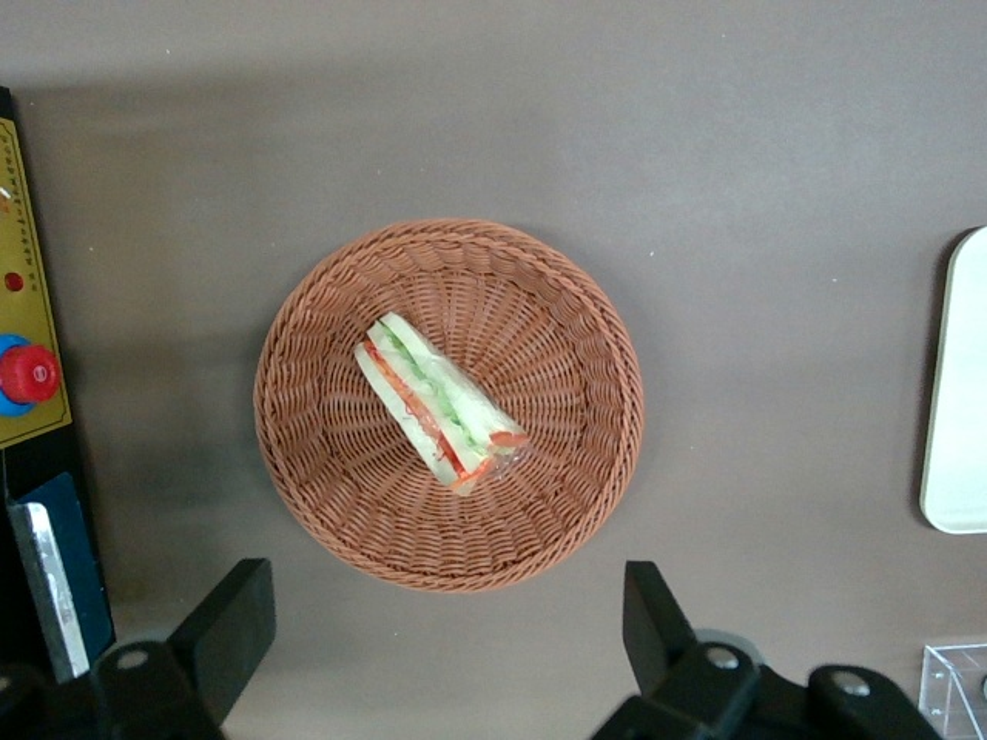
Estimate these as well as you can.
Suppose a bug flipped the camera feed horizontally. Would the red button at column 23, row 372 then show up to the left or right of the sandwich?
Right.
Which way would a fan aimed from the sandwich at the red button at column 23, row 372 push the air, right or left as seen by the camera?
Left.
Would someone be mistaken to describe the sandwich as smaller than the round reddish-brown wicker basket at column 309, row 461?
No.
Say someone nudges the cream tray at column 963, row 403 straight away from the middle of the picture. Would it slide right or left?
Right.
